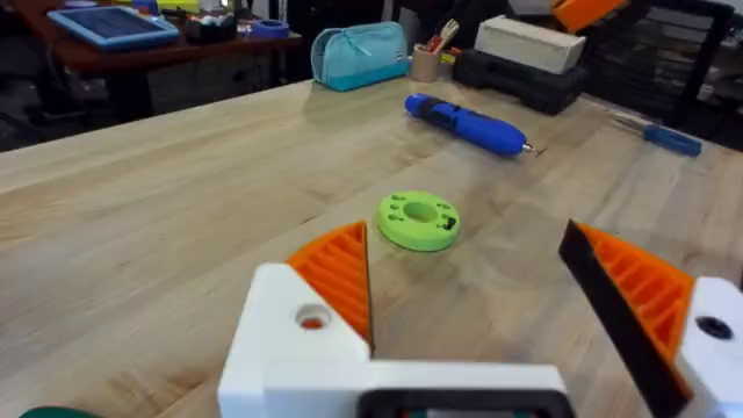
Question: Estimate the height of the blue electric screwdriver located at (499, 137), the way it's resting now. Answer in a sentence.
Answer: It's 0.036 m tall.

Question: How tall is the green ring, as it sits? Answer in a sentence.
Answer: Its top is 0.021 m up.

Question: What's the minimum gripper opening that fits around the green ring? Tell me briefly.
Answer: Around 0.089 m across.

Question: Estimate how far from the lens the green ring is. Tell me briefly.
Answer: About 0.446 m.

